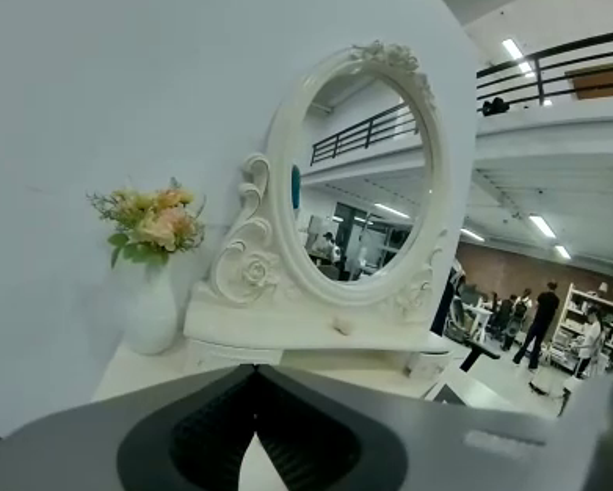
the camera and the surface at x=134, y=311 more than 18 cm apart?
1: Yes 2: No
1
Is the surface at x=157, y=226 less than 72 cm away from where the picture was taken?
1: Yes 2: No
1
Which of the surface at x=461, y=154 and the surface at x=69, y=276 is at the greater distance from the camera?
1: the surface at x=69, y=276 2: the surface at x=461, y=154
2
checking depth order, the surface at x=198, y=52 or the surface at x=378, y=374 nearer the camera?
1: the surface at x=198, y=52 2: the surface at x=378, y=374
1
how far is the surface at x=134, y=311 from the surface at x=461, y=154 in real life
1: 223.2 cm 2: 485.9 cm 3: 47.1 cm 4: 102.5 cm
4
